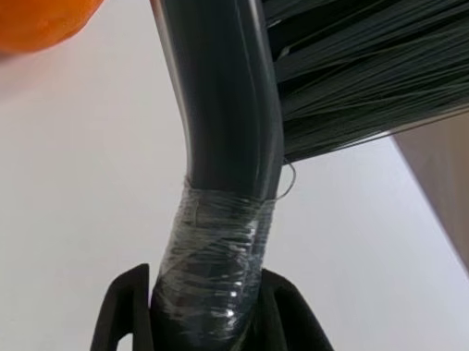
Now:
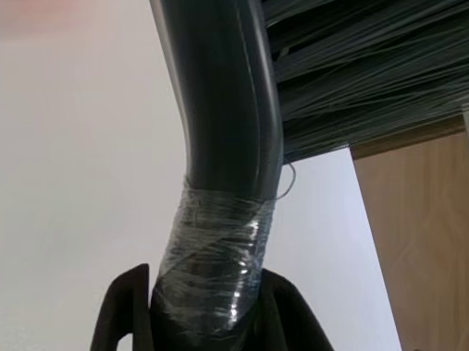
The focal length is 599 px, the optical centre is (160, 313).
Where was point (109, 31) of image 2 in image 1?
[88, 70]
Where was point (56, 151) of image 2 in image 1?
[56, 185]
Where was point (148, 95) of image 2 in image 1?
[135, 114]
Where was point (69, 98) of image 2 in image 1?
[60, 138]
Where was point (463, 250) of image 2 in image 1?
out of view
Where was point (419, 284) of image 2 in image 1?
out of view
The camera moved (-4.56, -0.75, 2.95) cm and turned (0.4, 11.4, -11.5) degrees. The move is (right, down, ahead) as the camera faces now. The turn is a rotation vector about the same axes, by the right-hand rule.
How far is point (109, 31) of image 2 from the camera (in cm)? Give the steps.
Match in image 1: (88, 70)
Lens distortion: small
With the camera's turn undone = (88, 70) rotated by (-0.4, -11.4, 11.5) degrees = (16, 44)
Disparity in x = 16 − 109 = -93 px
Pixels from centre = 16 − 160 = -144 px
Depth = (focal length × move right − pixels from centre × move ahead) ÷ disparity = (599 × (-4.56) − (-144) × 2.95) ÷ (-93) = (-2731.44 − (-424.8)) ÷ (-93) = -2306.64 ÷ (-93) = 24.8 cm
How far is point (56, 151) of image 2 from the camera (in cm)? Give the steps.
Match in image 1: (56, 185)
Lens distortion: small
With the camera's turn undone = (56, 185) rotated by (-0.4, -11.4, 11.5) degrees = (-42, 151)
Disparity in x = -42 − 56 = -98 px
Pixels from centre = -42 − 160 = -202 px
Depth = (focal length × move right − pixels from centre × move ahead) ÷ disparity = (599 × (-4.56) − (-202) × 2.95) ÷ (-98) = (-2731.44 − (-595.9)) ÷ (-98) = -2135.54 ÷ (-98) = 21.8 cm
